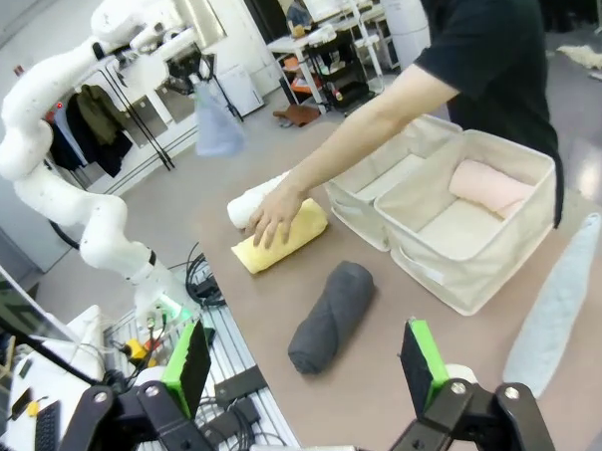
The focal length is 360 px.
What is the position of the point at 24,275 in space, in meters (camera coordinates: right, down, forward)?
(-3.304, 0.582, 3.414)

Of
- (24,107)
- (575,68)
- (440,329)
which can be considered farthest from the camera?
(575,68)

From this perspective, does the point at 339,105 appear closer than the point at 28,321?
No

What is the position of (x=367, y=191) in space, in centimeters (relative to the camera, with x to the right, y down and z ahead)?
(16.2, -8.3, 87.5)

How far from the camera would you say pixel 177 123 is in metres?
4.080

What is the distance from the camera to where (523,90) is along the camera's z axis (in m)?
0.589

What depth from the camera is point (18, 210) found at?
10.856 ft

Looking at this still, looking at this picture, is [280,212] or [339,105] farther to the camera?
[339,105]

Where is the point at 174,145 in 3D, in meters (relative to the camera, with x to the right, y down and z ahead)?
(-1.535, -0.976, 4.175)

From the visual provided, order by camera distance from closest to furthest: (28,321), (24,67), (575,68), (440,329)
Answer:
1. (440,329)
2. (28,321)
3. (575,68)
4. (24,67)

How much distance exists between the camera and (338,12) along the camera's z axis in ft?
9.861

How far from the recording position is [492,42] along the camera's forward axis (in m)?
0.471

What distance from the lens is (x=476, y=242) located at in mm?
636

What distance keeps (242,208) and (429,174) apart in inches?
19.15

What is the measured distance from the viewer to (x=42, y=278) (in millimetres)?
3494

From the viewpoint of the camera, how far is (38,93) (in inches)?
24.20

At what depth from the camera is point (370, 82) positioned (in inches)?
130.55

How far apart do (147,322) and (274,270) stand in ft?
1.562

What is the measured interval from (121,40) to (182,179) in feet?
10.043

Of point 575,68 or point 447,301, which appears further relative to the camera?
point 575,68

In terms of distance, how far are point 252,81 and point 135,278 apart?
379.5 cm

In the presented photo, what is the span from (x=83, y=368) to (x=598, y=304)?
1316 millimetres

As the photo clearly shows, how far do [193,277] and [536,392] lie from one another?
997 millimetres
